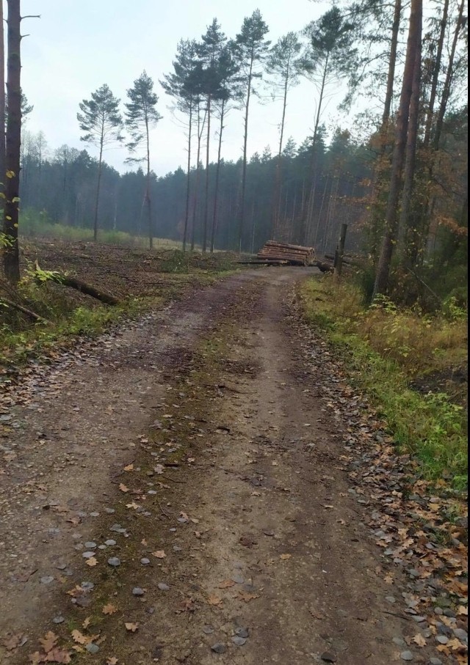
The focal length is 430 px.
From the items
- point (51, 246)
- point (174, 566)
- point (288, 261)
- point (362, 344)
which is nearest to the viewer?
point (174, 566)

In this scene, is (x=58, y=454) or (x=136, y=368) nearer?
(x=58, y=454)

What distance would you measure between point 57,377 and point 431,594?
622 centimetres

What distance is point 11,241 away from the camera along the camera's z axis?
33.9 feet

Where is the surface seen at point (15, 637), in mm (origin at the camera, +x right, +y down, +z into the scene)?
(-1475, 2049, 2912)

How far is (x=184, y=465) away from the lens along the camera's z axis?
533 centimetres

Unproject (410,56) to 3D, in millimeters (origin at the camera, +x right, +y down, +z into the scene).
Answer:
(4934, -7779, 12234)

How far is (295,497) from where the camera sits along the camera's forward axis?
16.2 feet

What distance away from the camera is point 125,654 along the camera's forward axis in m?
2.91

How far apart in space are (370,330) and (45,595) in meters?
9.82

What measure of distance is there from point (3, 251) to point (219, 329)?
592 cm

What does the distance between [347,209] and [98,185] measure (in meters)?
36.0

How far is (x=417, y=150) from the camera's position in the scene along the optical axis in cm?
1647

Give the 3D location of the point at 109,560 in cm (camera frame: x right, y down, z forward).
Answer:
(-106, 194, 369)

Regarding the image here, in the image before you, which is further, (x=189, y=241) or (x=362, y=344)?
(x=189, y=241)

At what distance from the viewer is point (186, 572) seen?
3.69 metres

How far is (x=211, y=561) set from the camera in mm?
3846

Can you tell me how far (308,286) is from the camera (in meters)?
21.4

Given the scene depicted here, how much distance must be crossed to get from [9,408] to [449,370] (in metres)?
7.41

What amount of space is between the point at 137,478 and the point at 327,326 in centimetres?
894

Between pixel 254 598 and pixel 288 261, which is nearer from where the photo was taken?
pixel 254 598

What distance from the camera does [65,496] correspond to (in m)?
4.45

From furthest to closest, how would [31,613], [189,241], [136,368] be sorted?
[189,241]
[136,368]
[31,613]
